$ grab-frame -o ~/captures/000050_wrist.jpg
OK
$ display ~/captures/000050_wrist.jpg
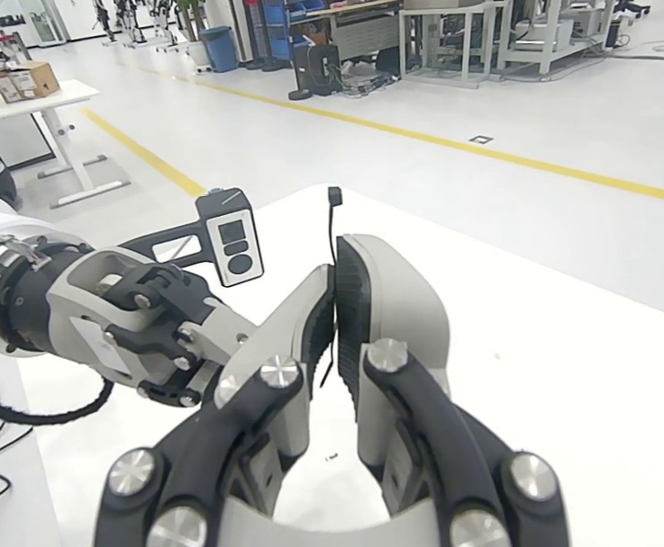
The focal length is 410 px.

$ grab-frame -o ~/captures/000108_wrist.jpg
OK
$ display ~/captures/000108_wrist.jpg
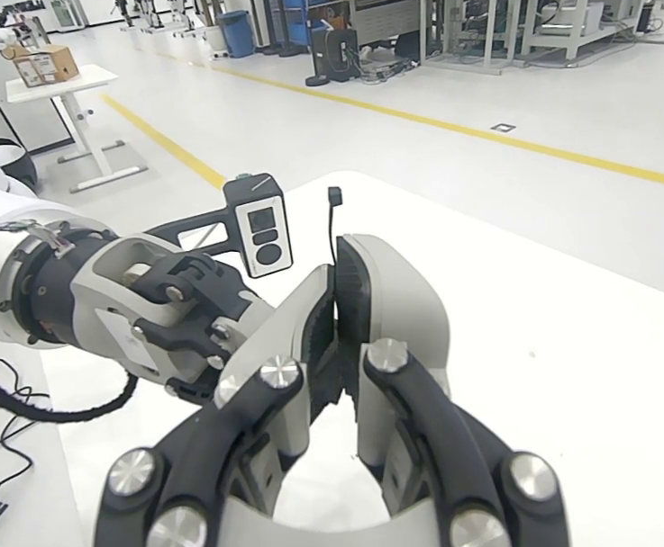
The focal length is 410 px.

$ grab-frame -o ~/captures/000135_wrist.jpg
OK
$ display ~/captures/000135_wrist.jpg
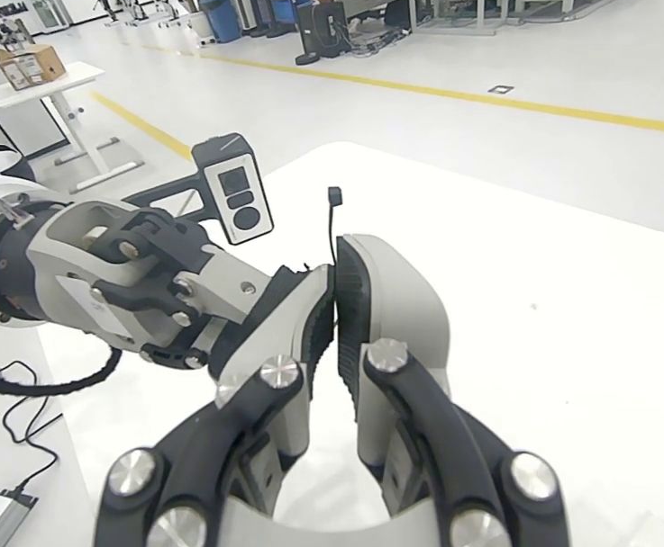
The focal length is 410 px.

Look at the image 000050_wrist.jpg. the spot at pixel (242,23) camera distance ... 4.7 meters
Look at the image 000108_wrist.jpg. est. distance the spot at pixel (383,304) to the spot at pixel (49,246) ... 0.2 meters
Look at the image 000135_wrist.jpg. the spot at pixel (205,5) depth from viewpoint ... 4.6 meters
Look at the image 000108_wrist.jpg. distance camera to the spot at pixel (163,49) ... 5.4 meters
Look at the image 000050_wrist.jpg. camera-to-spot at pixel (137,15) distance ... 5.8 meters
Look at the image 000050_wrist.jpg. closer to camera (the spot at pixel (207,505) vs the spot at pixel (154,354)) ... The spot at pixel (207,505)
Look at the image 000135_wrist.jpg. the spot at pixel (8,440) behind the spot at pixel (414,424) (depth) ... 1.2 meters
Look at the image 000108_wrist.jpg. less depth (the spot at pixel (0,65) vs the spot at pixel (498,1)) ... The spot at pixel (0,65)
